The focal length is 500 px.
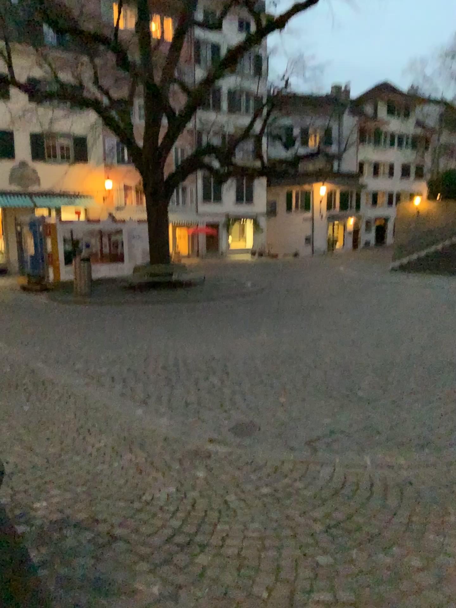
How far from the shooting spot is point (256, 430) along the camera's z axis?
4387mm

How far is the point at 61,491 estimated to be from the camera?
3145 millimetres

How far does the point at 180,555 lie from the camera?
2432mm

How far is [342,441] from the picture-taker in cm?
409

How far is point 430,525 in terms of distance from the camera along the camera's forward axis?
110 inches

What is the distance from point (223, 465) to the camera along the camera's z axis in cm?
366

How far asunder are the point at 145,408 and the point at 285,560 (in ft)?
9.13

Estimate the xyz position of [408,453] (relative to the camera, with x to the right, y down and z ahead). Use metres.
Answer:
(1.38, 1.19, 3.82)

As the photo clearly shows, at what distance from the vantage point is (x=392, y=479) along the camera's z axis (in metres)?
3.39

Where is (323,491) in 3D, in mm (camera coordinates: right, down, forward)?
(619, 1252, 3230)

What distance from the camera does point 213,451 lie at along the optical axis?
3.94 metres

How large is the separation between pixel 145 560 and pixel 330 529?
1023 mm

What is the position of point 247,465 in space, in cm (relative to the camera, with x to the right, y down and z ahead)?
(15, 123, 366)

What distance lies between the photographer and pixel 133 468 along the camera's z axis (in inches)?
141
